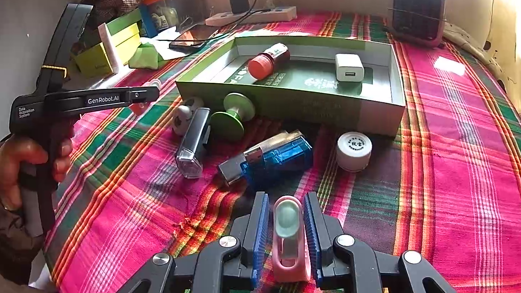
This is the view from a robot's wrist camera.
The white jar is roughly 26 millimetres across.
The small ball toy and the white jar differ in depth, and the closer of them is the white jar.
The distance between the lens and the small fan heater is 295 millimetres.
